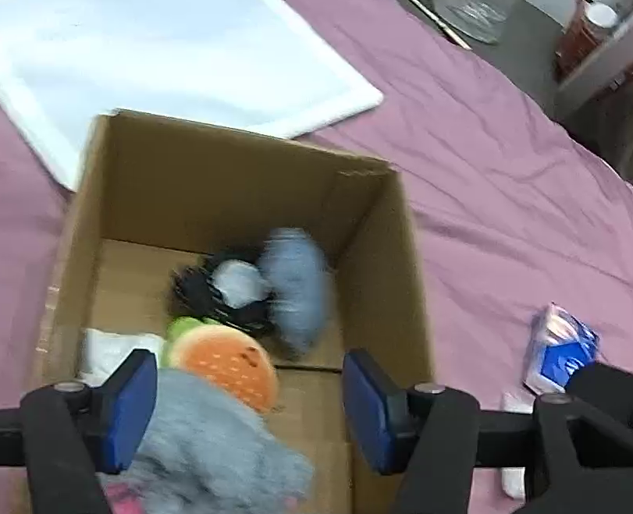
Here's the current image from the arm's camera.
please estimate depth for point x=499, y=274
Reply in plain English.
Roughly 429 mm from the viewpoint.
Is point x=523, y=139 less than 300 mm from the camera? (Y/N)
N
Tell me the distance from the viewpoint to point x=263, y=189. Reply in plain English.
I'd say 302 mm.
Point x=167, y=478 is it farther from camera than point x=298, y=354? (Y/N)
N
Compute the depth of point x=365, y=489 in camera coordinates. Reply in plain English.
Somewhere near 273 mm.
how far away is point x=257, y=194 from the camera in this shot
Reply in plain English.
About 304 mm from the camera.
